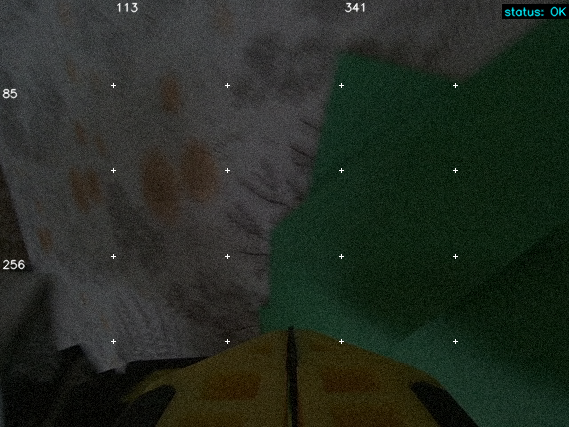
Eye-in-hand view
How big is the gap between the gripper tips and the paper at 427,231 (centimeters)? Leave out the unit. 4.6
